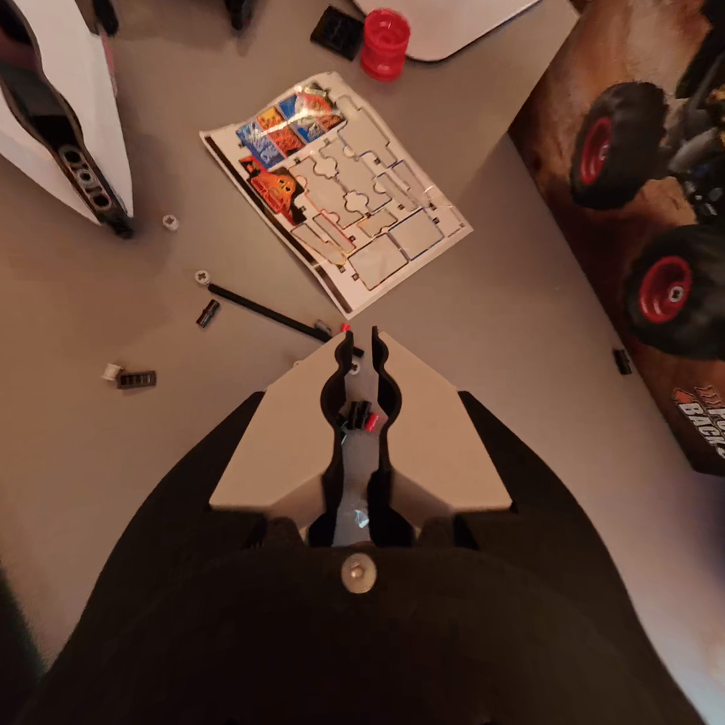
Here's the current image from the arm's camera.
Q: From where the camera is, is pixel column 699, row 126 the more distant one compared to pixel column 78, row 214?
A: no
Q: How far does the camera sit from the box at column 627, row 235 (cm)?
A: 17.5
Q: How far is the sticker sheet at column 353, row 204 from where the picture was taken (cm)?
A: 19.5
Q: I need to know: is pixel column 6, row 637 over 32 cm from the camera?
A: no
